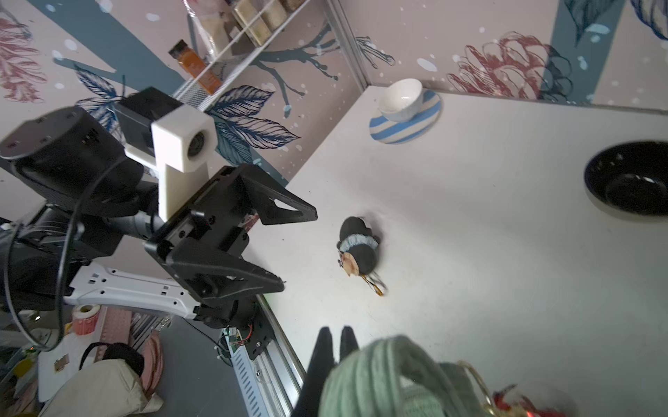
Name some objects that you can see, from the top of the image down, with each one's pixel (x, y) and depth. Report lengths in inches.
1. orange spice bottle: [188, 58], 20.2 in
2. white bowl: [402, 100], 25.8 in
3. blue striped plate: [382, 130], 26.9 in
4. small black doll: [357, 246], 18.5 in
5. beige fabric bag: [108, 387], 23.5 in

